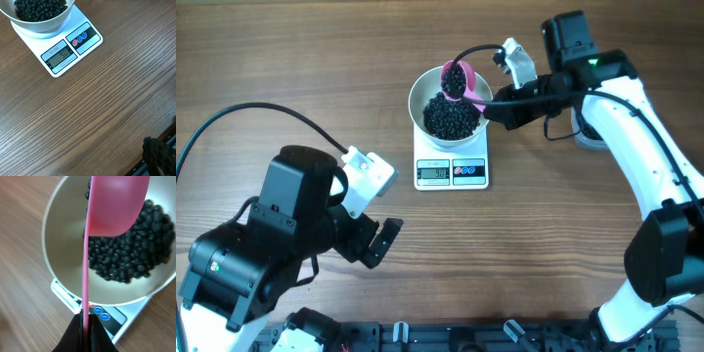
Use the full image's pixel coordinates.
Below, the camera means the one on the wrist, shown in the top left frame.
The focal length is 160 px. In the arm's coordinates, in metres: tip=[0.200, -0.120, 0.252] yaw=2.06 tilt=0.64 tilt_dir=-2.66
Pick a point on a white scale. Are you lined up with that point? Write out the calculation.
White scale: at (88, 45)
Where the gripper would land, going straight down: (72, 125)
Error right in the picture ≈ 0.037 m
Error up in the picture ≈ 0.183 m
Picture right, in the arm's axes = (cos(yaw), sin(yaw)) = (cos(2.06), sin(2.06)) = (-0.470, 0.883)
Picture up, in the arm's axes = (-sin(yaw), cos(yaw)) = (-0.883, -0.470)
Move = error right · picture right + error up · picture up = 0.037 · (-0.470, 0.883) + 0.183 · (-0.883, -0.470) = (-0.179, -0.053) m
New position = tip + move = (0.200, -0.120) + (-0.179, -0.053) = (0.021, -0.173) m
Length of the move = √((-0.179)² + (-0.053)²) = 0.187 m
Lined up (within 0.02 m)? 0.187 ≥ 0.02, so no
